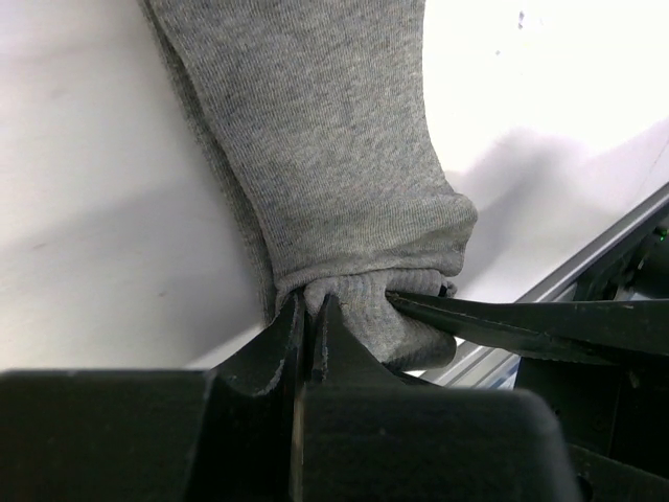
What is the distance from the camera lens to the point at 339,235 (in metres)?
0.148

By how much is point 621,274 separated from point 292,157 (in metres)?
0.361

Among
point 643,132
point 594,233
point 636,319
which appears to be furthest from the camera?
point 594,233

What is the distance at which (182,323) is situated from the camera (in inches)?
5.30

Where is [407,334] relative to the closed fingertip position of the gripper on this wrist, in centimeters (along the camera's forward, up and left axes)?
(1.3, -1.4, -3.5)

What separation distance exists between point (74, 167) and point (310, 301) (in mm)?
75

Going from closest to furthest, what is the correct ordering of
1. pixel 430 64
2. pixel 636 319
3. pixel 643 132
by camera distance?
1. pixel 636 319
2. pixel 430 64
3. pixel 643 132

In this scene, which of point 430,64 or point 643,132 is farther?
point 643,132

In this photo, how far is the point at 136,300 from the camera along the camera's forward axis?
0.121m

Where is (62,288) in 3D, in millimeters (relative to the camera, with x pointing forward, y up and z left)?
(108, -9, 72)

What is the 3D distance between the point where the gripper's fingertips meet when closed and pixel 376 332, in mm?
26

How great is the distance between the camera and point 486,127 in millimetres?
182

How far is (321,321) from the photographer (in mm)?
113

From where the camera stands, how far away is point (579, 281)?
33.5cm

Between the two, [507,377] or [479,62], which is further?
[507,377]

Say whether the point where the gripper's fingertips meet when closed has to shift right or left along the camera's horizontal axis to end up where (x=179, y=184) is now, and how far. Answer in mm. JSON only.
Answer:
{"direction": "left", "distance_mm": 37}

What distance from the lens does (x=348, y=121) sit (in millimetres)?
134

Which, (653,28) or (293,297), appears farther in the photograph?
(653,28)

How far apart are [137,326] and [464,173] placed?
14.8 cm

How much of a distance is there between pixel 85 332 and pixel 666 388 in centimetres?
17.9

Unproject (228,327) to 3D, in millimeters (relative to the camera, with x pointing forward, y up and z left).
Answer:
(147, -27, 38)

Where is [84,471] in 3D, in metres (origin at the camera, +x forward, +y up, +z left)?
(0.029, -0.016, 0.018)

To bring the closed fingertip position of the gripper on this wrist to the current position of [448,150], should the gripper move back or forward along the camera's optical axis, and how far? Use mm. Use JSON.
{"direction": "forward", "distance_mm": 25}

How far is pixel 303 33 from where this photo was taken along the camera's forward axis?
11.4cm

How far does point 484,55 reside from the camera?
162 mm

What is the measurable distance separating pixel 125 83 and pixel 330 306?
3.18 inches

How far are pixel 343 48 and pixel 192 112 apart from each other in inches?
1.94
